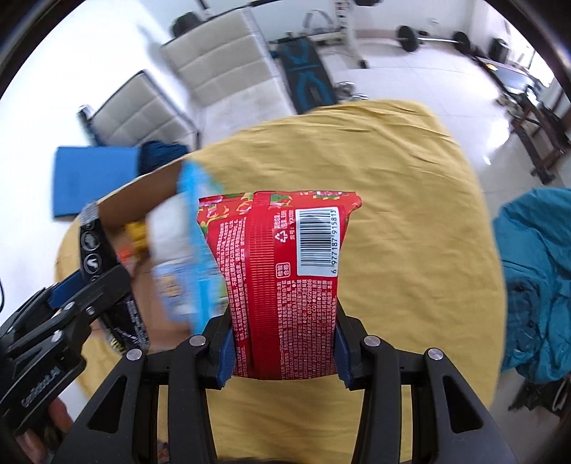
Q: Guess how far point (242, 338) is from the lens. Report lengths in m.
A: about 0.093 meters
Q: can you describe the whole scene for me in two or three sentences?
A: a black two-fingered gripper is holding a shiny red package with a white barcode label above a table with a yellowish cover. to the left there's a brown box with several packaged items in it, and a black packet is up close at the left edge. the background shows a light tiled floor, a pale folding-style chair, some gym-like equipment and a teal cloth or bag on the right.
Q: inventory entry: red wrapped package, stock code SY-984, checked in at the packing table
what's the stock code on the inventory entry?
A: the stock code is SY-984.
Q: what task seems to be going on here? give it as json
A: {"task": "moving packaged items between a box and the table", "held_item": "red package with a barcode"}
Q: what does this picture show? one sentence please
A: it shows a wide-angle view of a black gripper holding a red package over a table with a yellowish cover, next to an open box of packaged goods.
